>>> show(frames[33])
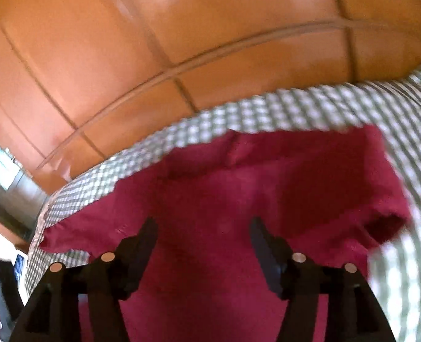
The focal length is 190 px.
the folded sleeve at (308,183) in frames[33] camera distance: 19 centimeters
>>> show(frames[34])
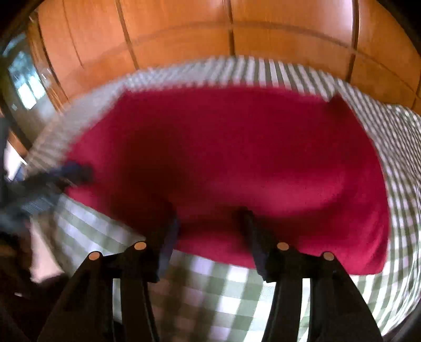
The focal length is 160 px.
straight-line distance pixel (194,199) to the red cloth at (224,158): 5 centimeters
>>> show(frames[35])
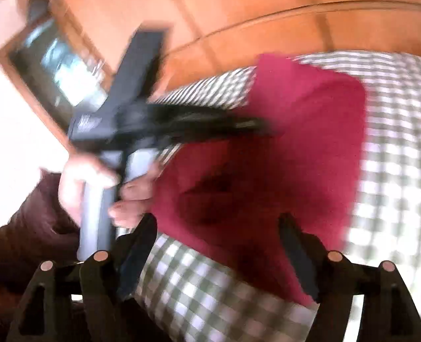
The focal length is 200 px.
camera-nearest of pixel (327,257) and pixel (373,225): pixel (327,257)
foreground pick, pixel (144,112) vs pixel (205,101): pixel (144,112)
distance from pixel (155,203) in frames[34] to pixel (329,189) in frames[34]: 17 centimeters
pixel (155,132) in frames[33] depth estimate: 47 centimeters
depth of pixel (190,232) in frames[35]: 22 centimeters
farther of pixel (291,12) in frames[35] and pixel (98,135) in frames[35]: pixel (291,12) in frames[35]
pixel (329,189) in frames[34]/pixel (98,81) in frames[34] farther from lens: pixel (98,81) in frames[34]
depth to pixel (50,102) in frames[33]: 40 centimeters
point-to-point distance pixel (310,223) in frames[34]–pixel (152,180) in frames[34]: 16 centimeters
